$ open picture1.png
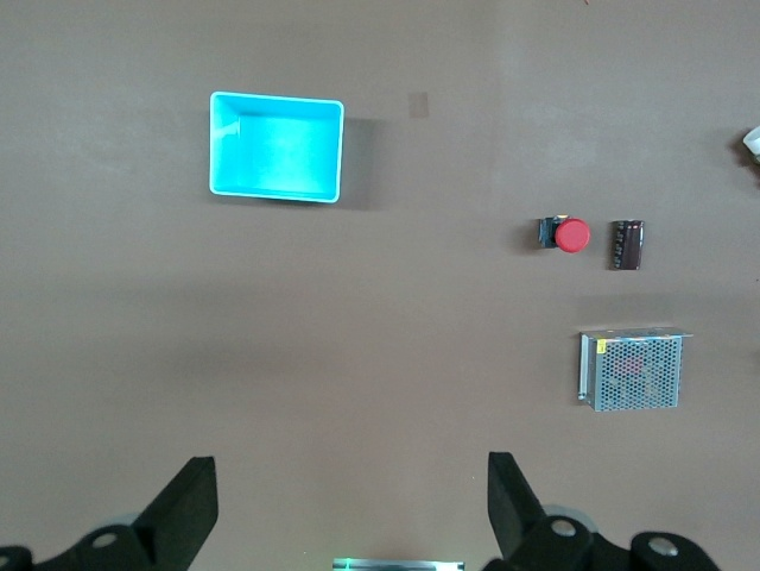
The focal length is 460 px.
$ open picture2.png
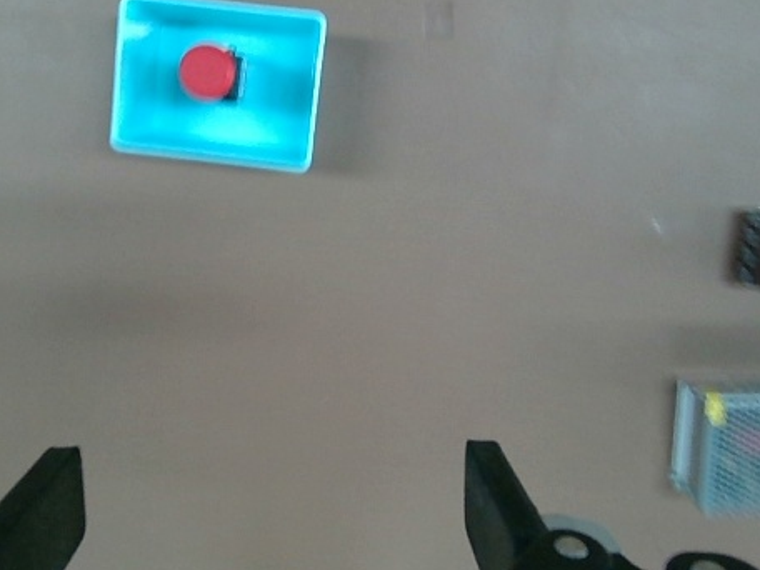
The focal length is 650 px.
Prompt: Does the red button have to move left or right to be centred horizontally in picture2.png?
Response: Right.

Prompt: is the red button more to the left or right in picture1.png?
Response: Right.

